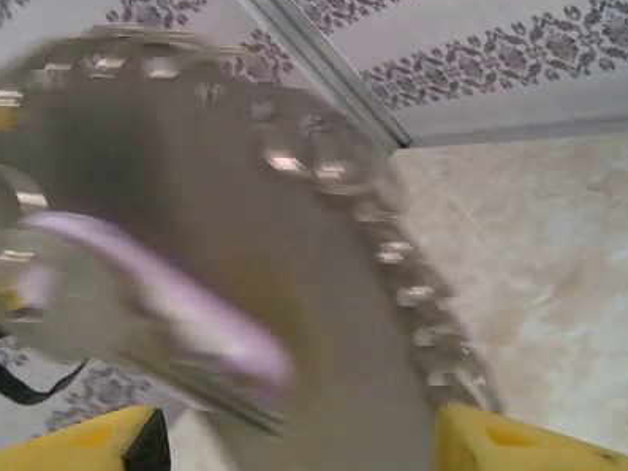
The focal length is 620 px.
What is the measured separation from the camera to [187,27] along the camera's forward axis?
742 millimetres

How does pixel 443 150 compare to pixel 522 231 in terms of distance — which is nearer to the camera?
pixel 522 231

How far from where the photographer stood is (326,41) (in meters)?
0.790

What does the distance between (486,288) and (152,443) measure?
1.458 feet

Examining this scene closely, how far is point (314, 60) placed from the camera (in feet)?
2.627

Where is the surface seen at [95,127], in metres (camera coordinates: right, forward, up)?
(-0.035, 0.098, 0.017)

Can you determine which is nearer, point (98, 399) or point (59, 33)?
point (59, 33)

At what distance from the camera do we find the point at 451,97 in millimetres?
710

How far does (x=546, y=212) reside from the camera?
1.691ft

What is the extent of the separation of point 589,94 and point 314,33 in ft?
1.175

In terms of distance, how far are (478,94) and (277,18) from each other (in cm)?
27.4

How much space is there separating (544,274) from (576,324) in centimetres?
6.1

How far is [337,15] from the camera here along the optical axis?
727 mm

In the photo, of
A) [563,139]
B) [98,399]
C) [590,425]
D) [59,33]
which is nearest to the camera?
[590,425]

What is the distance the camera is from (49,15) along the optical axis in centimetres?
67.5

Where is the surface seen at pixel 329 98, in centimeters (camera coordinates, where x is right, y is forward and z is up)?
(2.1, 82.5, 18.3)

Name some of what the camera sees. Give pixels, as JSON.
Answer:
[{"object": "lilac-headed key", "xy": [193, 316]}]

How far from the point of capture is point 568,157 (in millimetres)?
545
